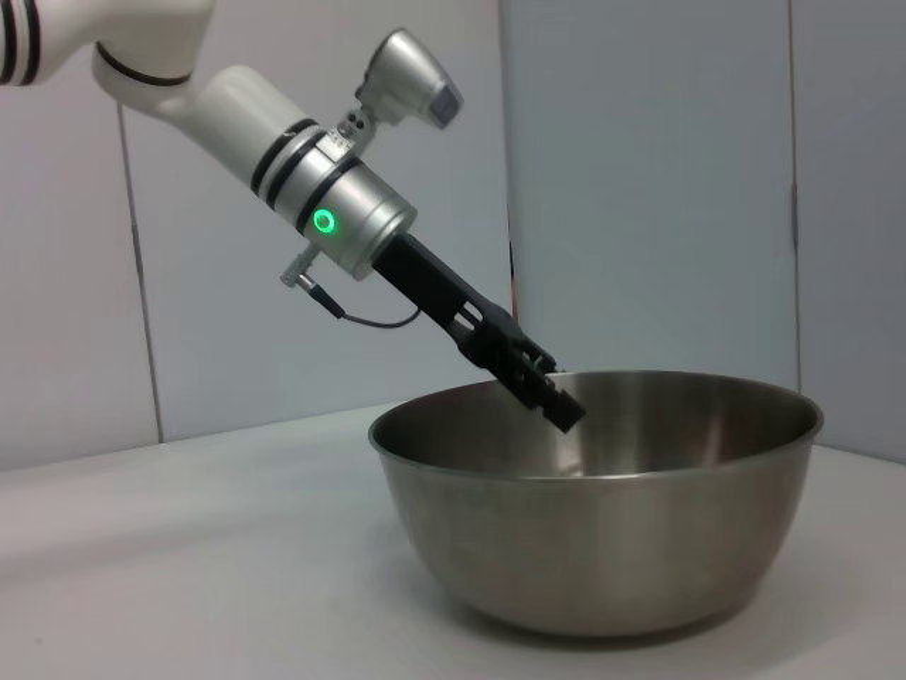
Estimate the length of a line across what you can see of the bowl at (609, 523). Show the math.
Physical size ≈ 17.7 cm
Opposite edges: (395, 504), (797, 504)
Size in pixels = 797 - 395 = 402 px
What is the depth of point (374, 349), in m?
0.919
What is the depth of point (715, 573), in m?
0.355
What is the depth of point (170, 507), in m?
0.623
